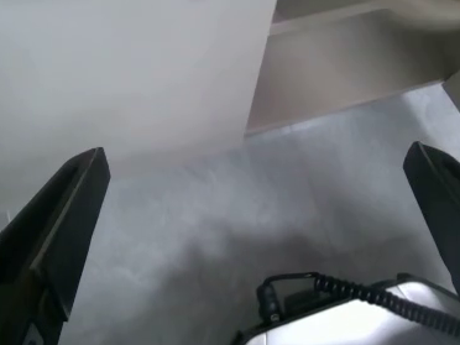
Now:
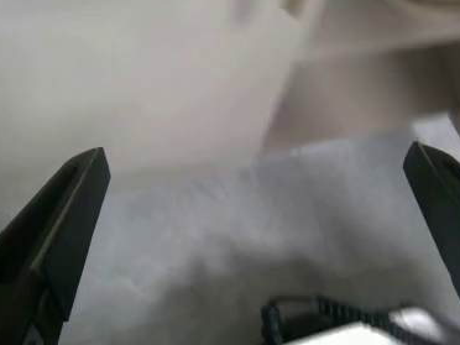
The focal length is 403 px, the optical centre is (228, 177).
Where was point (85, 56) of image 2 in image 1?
[38, 38]
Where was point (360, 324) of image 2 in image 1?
[358, 301]
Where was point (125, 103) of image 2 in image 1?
[93, 87]
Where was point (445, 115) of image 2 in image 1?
[438, 84]
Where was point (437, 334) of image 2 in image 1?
[436, 305]
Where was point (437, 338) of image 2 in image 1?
[436, 309]
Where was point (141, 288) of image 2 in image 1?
[139, 277]
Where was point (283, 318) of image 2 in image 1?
[280, 297]
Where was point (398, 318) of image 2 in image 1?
[396, 293]
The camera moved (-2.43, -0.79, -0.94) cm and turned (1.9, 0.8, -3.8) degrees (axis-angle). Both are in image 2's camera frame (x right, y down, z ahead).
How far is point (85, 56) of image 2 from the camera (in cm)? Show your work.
Same point in image 1: (38, 38)
Lens distortion: small
Corrected for the turn = (38, 38) rotated by (-1.9, -0.8, 3.8) degrees = (42, 40)
Disparity in x = 42 - 85 = -43 px
Pixels from centre = 42 - 228 = -186 px
Depth = (focal length * move right - pixels from centre * move ahead) / disparity = (403 * (-2.43) - (-186) * (-0.94)) / (-43) = (-979.29 - 174.84) / (-43) = -1154.13 / (-43) = 26.8 cm
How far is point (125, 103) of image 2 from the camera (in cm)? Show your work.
Same point in image 1: (93, 87)
Lens distortion: small
Corrected for the turn = (93, 87) rotated by (-1.9, -0.8, 3.8) degrees = (94, 92)
Disparity in x = 94 - 125 = -31 px
Pixels from centre = 94 - 228 = -134 px
Depth = (focal length * move right - pixels from centre * move ahead) / disparity = (403 * (-2.43) - (-134) * (-0.94)) / (-31) = (-979.29 - 125.96) / (-31) = -1105.25 / (-31) = 35.7 cm
